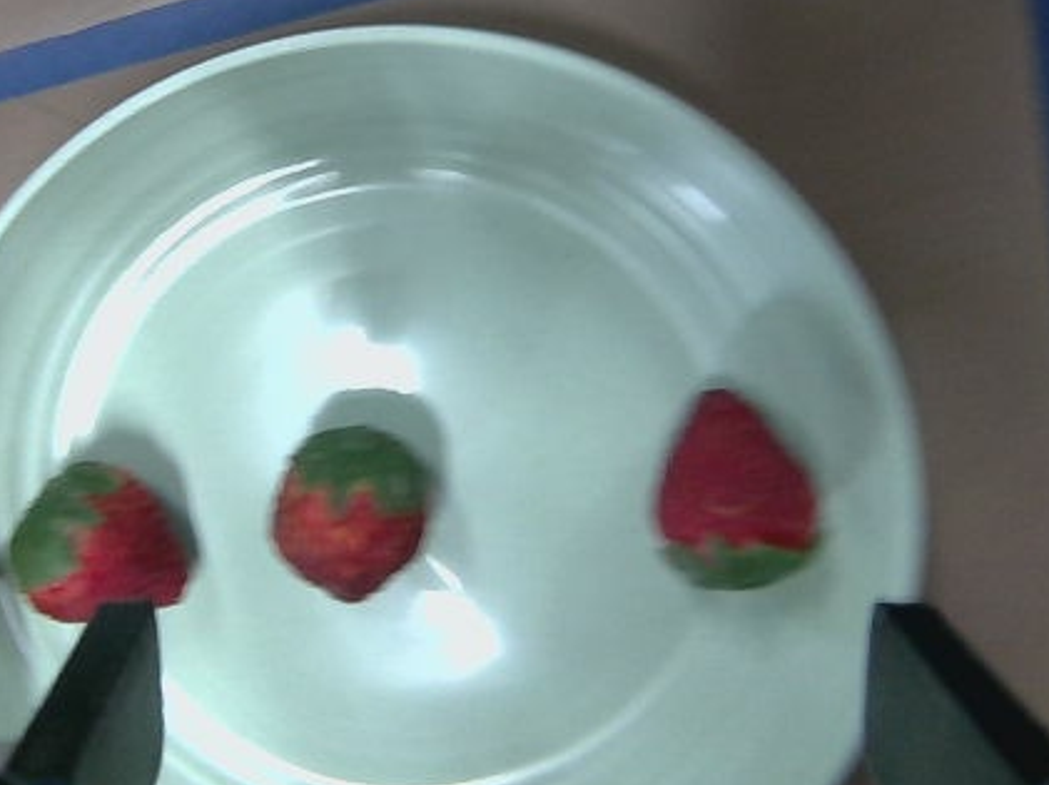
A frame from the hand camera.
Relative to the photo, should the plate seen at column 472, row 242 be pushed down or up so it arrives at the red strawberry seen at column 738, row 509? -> down
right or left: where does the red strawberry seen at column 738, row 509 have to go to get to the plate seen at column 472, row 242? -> left
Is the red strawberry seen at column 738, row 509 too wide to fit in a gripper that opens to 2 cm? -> yes
